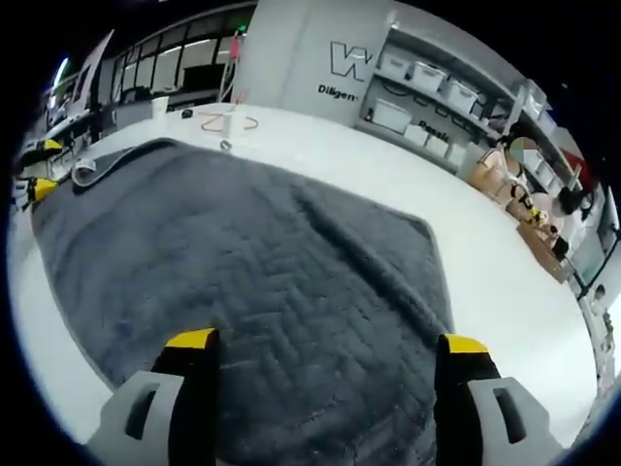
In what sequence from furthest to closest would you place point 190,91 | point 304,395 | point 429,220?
point 190,91 → point 429,220 → point 304,395

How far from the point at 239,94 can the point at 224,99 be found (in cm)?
19.5

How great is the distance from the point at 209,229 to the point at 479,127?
2432 mm

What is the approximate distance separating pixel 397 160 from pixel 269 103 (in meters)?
2.25

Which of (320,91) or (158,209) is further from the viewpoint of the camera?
(320,91)

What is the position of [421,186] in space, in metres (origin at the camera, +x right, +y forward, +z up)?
(0.254, 0.455, 0.135)

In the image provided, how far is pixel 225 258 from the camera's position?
159 mm

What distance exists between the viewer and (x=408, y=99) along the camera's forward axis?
1.83 metres

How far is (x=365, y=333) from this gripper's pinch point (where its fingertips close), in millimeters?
31

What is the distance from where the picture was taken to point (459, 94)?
120.6cm

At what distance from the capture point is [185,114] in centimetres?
49.3

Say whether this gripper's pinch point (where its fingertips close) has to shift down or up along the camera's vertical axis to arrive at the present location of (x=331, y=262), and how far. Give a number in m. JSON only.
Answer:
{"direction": "up", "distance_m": 0.036}

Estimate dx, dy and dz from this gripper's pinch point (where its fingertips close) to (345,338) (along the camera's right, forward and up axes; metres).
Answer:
(0.007, 0.008, -0.015)

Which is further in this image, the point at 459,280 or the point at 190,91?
the point at 190,91

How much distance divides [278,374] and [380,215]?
0.744ft

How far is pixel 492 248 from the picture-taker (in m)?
0.34

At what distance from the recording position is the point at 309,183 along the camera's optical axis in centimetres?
28.2

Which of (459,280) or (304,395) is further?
(459,280)

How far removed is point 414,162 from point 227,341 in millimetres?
776

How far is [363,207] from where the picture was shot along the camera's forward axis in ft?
0.89

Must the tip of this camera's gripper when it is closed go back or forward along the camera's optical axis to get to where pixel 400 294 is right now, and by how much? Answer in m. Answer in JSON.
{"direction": "forward", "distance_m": 0.038}

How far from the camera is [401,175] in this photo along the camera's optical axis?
472 millimetres

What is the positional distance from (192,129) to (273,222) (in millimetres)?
449

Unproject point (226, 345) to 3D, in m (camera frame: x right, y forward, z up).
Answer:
(-0.060, 0.109, -0.067)

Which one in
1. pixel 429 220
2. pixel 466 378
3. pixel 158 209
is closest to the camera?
pixel 466 378

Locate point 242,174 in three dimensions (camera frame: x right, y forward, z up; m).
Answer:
(-0.109, 0.263, 0.094)

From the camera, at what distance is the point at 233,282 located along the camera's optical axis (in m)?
0.15
